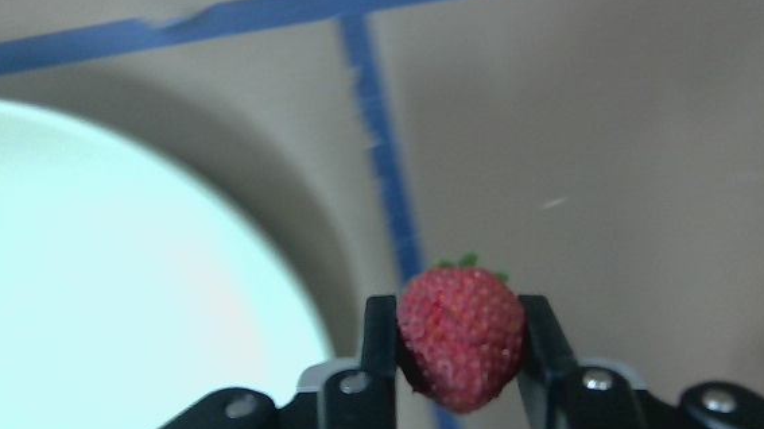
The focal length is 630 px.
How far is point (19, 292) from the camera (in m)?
0.226
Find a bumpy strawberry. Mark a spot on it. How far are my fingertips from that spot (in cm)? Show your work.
Where the fingertips would meet: pixel (459, 336), depth ≈ 15.9 cm
Bumpy strawberry: pixel (461, 321), depth ≈ 13.4 cm
Ahead = object depth − fingertip depth = 13.4 − 15.9 = -2.5 cm
Right of the fingertips ≈ -0.1 cm
Down from the fingertips ≈ -0.9 cm
Total distance = √(ahead² + right² + down²) = √((-2.5)² + (-0.1)² + (-0.9)²) = 2.7 cm
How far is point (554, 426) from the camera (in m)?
0.118
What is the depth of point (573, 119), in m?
0.190
